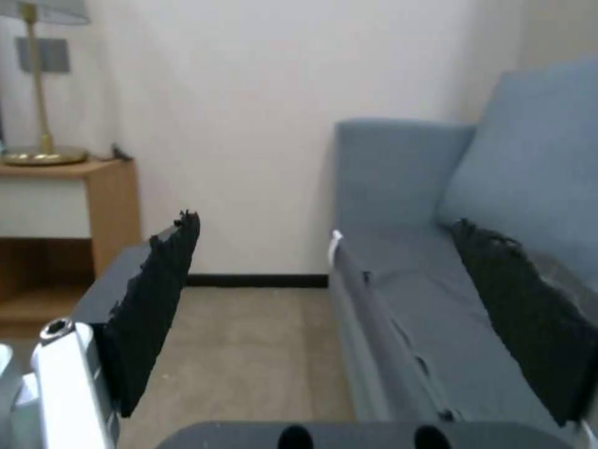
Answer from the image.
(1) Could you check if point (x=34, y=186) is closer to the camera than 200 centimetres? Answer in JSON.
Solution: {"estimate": true}
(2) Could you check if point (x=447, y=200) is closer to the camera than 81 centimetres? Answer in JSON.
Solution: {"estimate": false}
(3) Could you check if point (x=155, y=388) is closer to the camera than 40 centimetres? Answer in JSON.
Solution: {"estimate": false}
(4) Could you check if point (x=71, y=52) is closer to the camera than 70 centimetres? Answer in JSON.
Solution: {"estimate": false}
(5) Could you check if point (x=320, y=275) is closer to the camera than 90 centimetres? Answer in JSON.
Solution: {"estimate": false}
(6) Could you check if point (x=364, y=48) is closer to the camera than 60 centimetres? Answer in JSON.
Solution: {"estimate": false}
